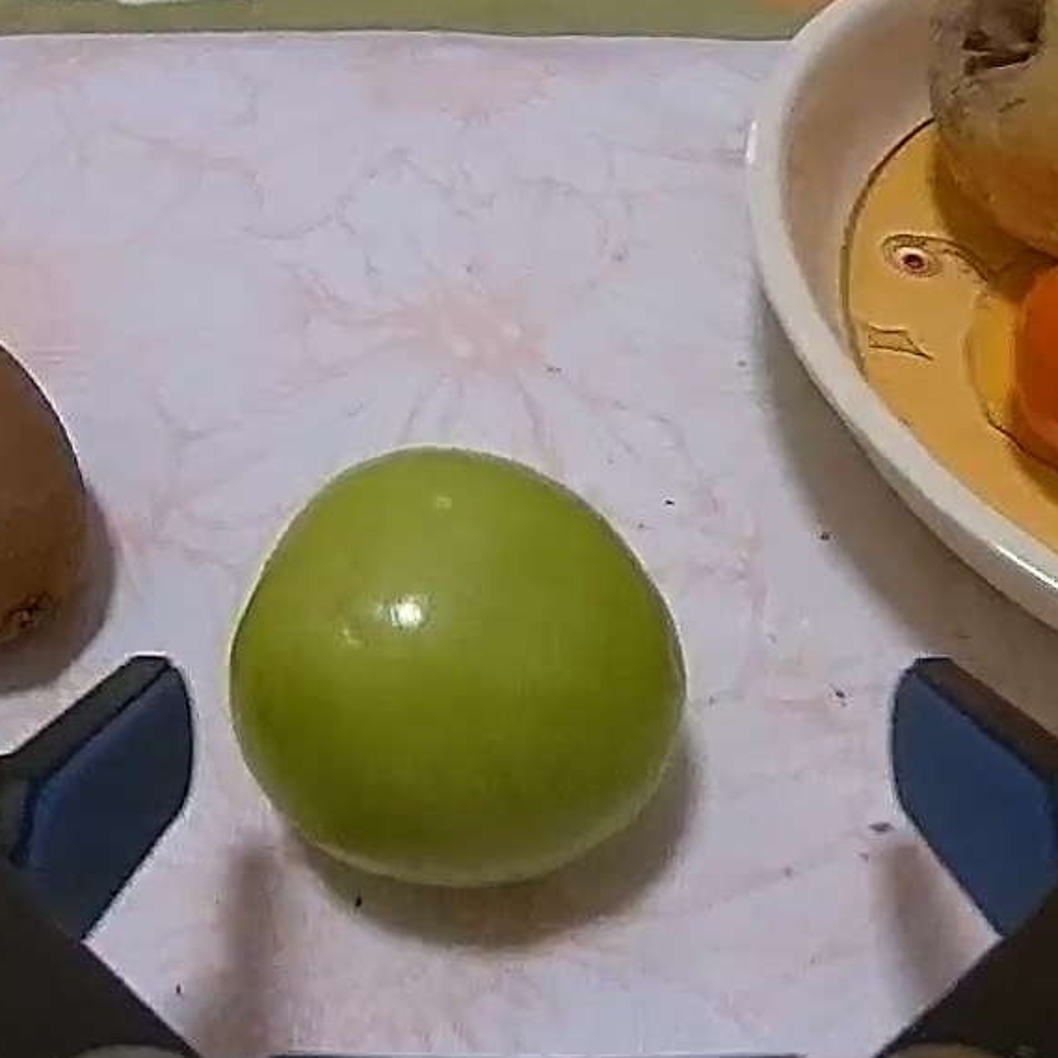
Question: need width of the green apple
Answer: 2.1 inches.

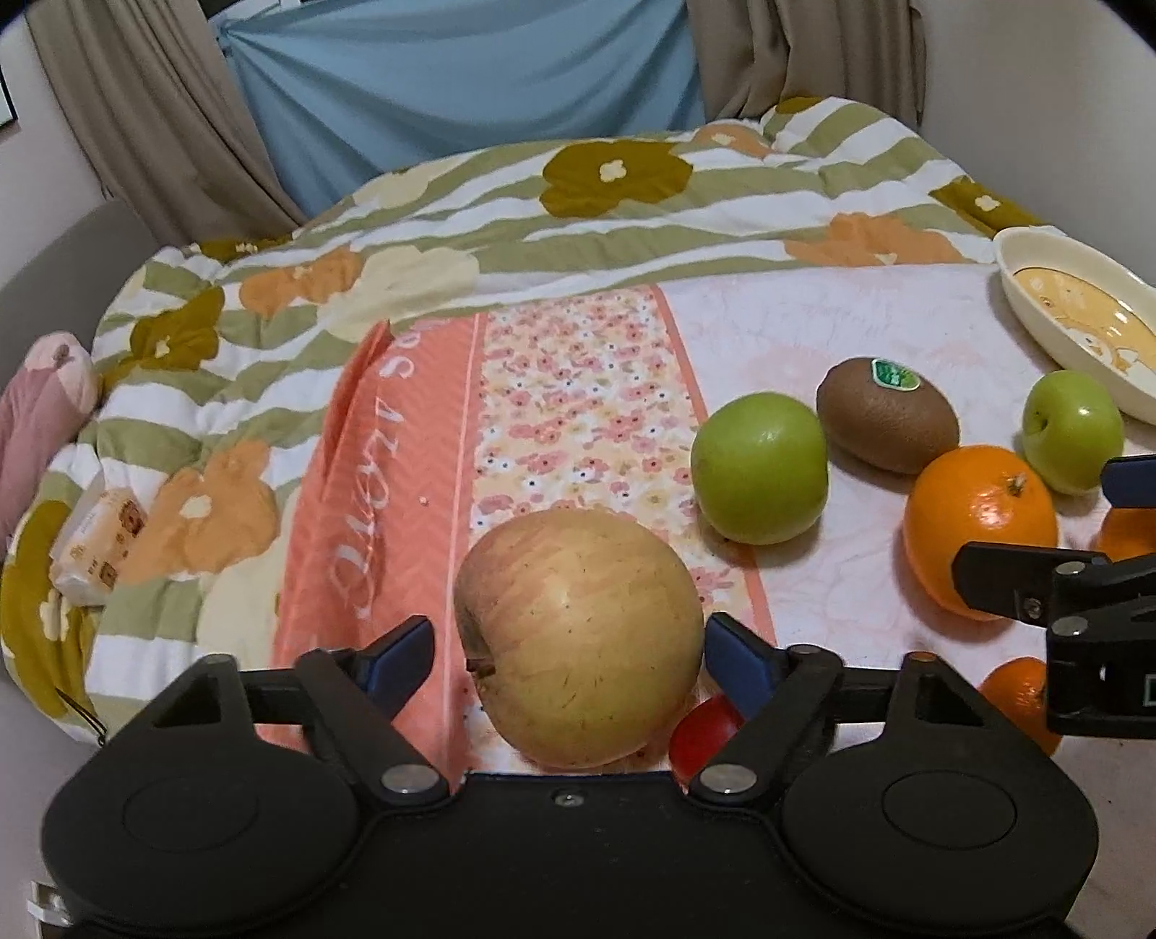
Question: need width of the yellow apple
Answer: 2.3 inches.

